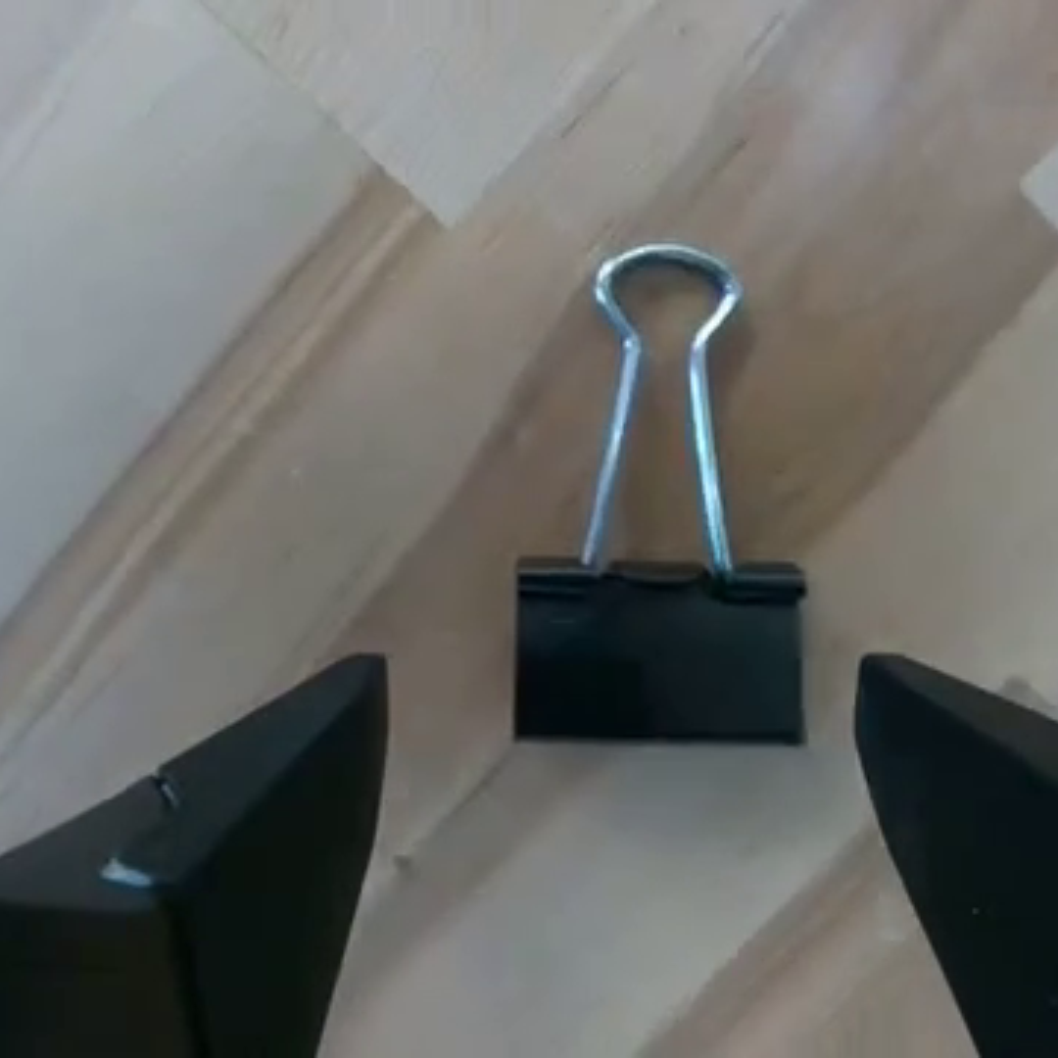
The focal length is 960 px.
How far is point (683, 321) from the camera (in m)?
0.11
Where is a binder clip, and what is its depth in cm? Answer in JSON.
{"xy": [656, 642], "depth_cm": 11.5}
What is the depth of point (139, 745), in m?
0.12
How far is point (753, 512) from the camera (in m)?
0.12
